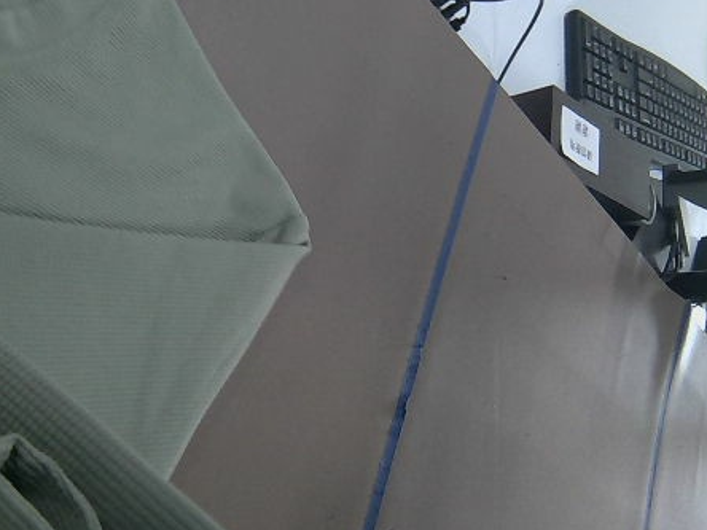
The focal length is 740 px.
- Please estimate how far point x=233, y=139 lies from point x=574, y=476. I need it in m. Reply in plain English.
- 0.430 m
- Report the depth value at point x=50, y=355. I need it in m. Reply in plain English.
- 0.307 m.
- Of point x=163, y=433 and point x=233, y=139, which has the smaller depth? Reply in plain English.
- That would be point x=163, y=433.
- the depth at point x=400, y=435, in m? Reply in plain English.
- It's roughly 0.475 m from the lens.
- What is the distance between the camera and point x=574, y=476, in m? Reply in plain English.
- Maybe 0.637 m.
